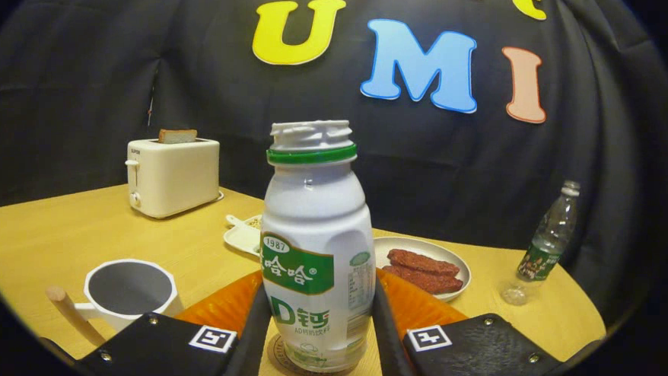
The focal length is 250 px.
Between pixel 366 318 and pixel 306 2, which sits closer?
pixel 366 318

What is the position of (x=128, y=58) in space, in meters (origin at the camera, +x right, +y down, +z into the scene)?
(-0.697, -0.492, 0.510)

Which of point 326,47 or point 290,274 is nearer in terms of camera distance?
point 290,274

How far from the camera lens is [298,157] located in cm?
8.6

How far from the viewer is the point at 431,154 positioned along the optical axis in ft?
1.59

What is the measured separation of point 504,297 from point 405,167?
1.155 ft

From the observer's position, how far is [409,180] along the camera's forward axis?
512 millimetres

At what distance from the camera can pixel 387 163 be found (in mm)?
517

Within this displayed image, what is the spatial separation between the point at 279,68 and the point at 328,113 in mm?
188

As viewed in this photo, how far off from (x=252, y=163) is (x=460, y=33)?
2.044 feet

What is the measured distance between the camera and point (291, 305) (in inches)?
3.87

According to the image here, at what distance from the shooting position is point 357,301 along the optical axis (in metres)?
0.10

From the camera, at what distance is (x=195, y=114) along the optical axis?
63.8 centimetres

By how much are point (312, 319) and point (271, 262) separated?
36mm

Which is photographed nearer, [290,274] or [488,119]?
[290,274]

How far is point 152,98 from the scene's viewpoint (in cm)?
68.0

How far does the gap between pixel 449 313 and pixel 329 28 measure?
24.76 inches

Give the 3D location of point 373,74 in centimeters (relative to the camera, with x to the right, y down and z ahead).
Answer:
(8.8, -27.4, 47.7)

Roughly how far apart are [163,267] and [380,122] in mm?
490

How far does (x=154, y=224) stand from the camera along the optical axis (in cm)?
35.9

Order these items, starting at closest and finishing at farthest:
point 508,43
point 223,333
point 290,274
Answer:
1. point 223,333
2. point 290,274
3. point 508,43

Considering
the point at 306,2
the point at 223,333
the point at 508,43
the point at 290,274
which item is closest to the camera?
the point at 223,333

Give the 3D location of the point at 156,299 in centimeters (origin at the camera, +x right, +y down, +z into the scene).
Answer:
(-13.0, 9.9, 13.2)
